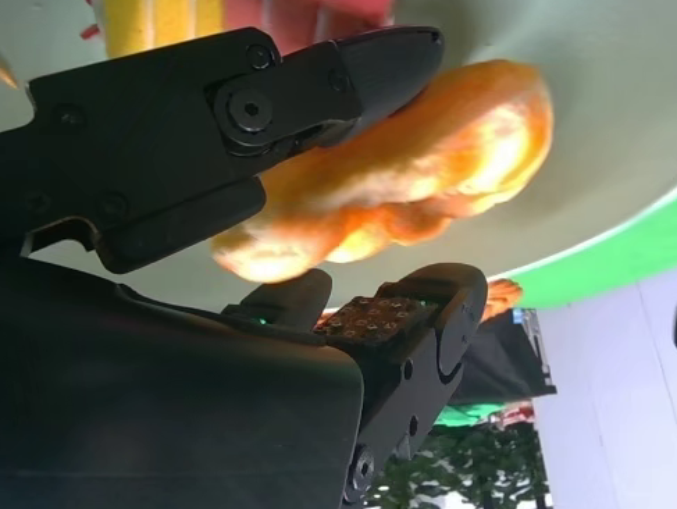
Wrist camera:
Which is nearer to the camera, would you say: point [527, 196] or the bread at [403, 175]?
the bread at [403, 175]

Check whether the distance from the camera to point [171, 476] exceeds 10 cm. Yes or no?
no

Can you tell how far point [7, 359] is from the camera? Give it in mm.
approximately 54 mm

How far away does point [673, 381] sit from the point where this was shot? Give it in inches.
approximately 79.8 in

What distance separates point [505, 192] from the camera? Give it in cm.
approximately 14.1 cm

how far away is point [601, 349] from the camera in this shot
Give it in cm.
approximately 224.8 cm

